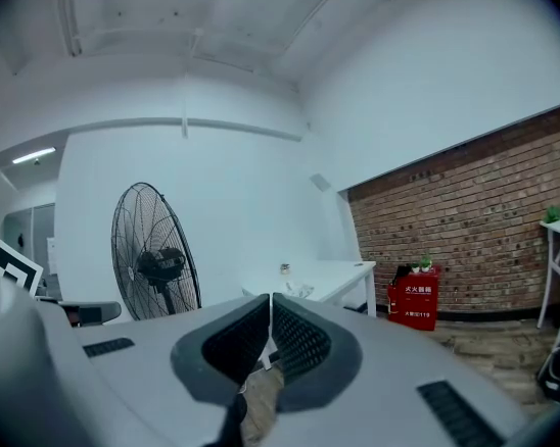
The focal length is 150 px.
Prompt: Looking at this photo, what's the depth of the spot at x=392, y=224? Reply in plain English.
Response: Depth: 127.5 cm.

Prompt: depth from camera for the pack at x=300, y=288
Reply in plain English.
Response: Maybe 73.5 cm.

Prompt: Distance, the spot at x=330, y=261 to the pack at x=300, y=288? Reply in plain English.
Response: Best guess: 67.4 cm.

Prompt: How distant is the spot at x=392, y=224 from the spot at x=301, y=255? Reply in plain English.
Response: Roughly 90.9 cm.

